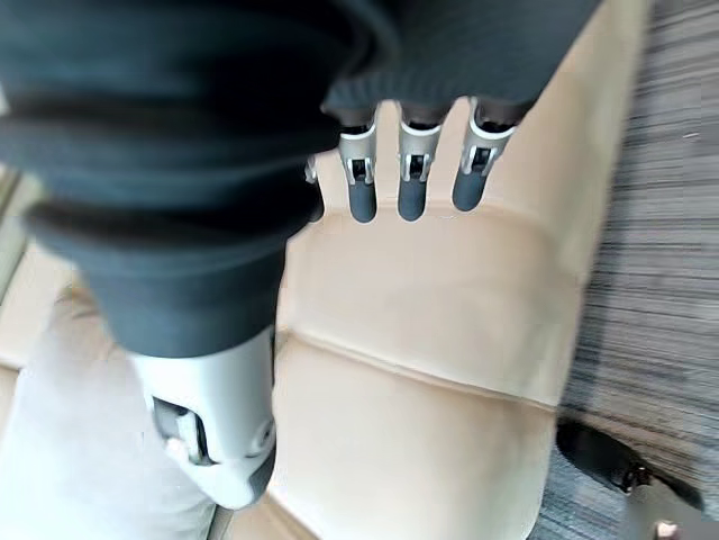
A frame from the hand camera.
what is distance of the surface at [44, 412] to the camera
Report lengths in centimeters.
48.8 cm
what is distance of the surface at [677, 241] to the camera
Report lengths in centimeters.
55.4 cm
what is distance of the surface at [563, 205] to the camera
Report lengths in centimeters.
41.7 cm
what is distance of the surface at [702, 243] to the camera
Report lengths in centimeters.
53.2 cm
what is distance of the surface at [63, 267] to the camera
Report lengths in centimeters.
66.5 cm
